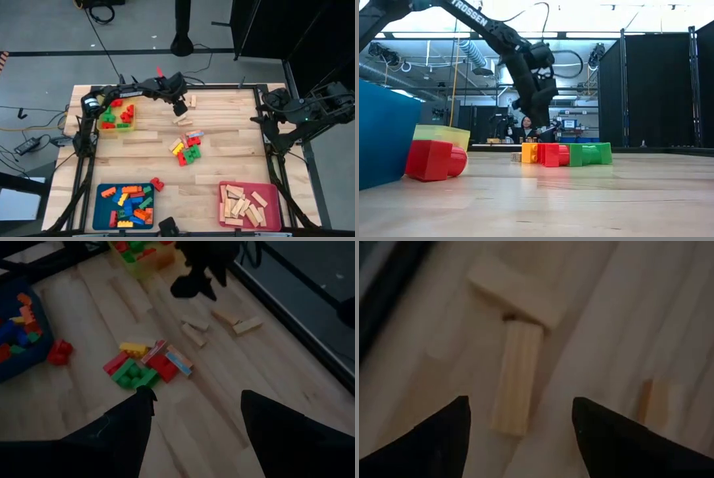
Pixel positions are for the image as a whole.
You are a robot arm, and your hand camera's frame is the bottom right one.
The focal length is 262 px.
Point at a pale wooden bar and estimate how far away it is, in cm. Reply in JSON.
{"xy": [516, 375], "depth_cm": 18.6}
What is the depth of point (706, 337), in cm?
18.3
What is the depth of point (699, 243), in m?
0.194
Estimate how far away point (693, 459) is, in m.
0.058
